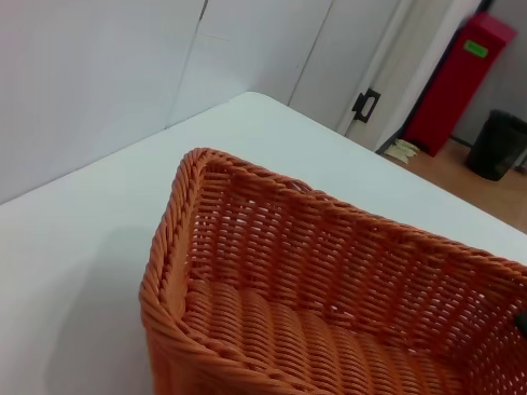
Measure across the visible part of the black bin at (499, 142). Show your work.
Actual span ≈ 33.6 cm
Edge pixels: (484, 178), (516, 117)
Apparent span = √((516 - 484)² + (178 - 117)²) = 69 px
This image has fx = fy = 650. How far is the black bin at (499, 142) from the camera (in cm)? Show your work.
Distance from the camera = focal length × actual span / apparent span = 650 × 33.6 / 69 = 316.5 cm
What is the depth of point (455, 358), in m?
0.496
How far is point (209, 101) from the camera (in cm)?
77.0
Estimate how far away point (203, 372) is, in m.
0.311
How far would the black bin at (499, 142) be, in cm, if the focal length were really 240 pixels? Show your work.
Distance from the camera = focal length × actual span / apparent span = 240 × 33.6 / 69 = 116.9 cm
